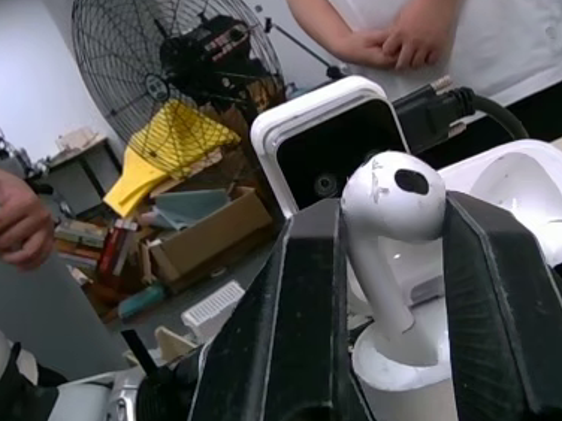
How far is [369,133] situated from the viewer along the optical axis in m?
0.19

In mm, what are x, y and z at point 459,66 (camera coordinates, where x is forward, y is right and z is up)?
(904, 285, 230)

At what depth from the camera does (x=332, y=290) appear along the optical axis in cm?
6.8

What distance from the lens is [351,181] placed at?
10.0 cm

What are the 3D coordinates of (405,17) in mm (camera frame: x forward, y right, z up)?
(863, 189, 294)

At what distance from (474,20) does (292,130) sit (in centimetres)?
80.2

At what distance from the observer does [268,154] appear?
0.608 ft

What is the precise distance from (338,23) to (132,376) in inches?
31.67

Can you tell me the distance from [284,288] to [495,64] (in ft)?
3.02

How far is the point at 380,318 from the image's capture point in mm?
108

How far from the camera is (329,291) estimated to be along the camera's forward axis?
0.224 feet

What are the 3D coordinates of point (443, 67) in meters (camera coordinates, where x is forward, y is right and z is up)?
(0.911, 0.260, 0.229)

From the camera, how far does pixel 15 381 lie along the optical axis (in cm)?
28.7

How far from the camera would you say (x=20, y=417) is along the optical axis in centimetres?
28.4

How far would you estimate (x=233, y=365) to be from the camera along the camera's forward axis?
0.06 meters
